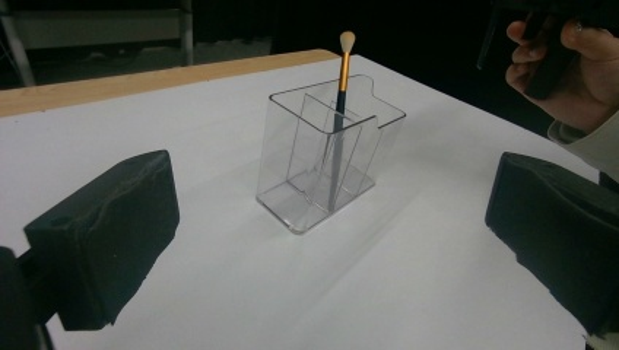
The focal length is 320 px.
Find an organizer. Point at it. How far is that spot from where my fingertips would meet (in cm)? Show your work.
Where the fingertips would meet: pixel (323, 161), depth ≈ 10.8 cm
Organizer: pixel (323, 156), depth ≈ 21.9 cm
Forward = object depth - fingertip depth = 21.9 - 10.8 = 11.1 cm
Right of the fingertips ≈ 0.5 cm
Down from the fingertips ≈ -0.8 cm
Distance = √(forward² + right² + down²) = √(11.1² + 0.5² + (-0.8)²) = 11.1 cm
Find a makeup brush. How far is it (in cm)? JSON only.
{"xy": [346, 38], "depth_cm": 28.2}
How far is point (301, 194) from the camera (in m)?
0.25
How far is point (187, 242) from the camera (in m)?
0.24
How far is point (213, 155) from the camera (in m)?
0.33
